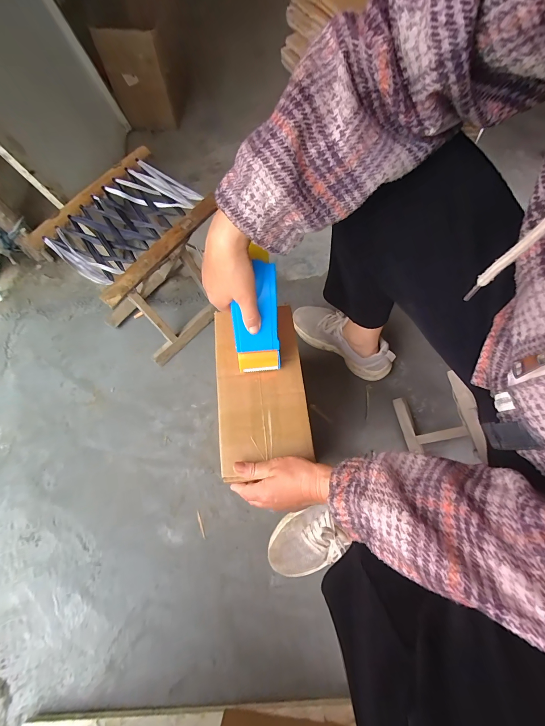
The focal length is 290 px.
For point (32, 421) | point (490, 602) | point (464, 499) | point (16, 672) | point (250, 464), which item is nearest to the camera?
point (490, 602)

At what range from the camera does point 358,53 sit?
8.60 inches

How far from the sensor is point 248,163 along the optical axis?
25.8 cm

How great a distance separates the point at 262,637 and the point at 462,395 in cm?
52.2

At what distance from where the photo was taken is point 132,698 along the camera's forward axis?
464mm

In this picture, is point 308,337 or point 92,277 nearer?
point 92,277

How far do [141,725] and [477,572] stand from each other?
0.58 m

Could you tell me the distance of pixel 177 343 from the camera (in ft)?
2.26

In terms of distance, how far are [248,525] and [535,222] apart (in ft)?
1.94

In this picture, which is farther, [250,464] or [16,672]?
[16,672]

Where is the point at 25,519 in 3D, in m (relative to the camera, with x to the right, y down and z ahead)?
(-0.486, 0.307, 0.568)

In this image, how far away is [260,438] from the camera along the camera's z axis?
1.329ft

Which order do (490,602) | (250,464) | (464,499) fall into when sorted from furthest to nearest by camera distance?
1. (250,464)
2. (464,499)
3. (490,602)

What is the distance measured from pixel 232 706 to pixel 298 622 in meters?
0.15

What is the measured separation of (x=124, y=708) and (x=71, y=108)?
4.363 feet

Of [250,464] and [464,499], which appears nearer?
[464,499]

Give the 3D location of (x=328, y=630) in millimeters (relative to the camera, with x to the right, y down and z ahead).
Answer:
(95, 455, 491)

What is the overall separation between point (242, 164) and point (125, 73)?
0.98 m

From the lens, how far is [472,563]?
0.754 feet

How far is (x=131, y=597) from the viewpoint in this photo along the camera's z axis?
518 millimetres

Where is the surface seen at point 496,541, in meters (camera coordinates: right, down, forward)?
(0.170, 0.136, 0.220)

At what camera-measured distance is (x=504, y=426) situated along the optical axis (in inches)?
10.09

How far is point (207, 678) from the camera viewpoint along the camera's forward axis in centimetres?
46.9
